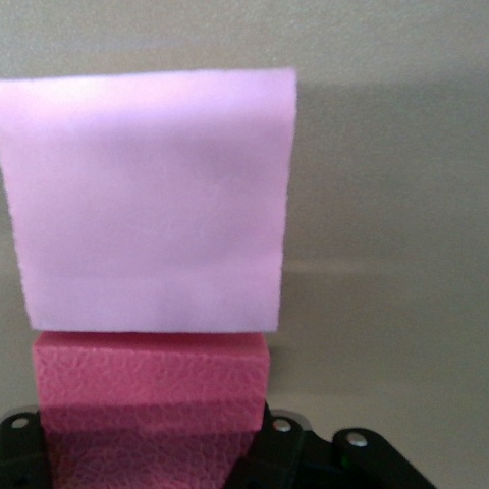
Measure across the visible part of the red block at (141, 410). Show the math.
Physical size ≈ 5.8 cm
Opposite edges: (40, 410), (264, 410)
Size in the image = 264 − 40 = 224 px
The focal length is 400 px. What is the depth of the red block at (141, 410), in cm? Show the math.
Distance = focal length × physical size / size in the image = 400 × 5.8 / 224 = 10.4 cm
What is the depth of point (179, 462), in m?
0.107
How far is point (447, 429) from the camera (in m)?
0.178
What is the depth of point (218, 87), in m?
0.073
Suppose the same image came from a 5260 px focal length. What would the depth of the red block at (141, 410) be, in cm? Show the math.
Distance = focal length × physical size / size in the image = 5260 × 5.8 / 224 = 136.2 cm
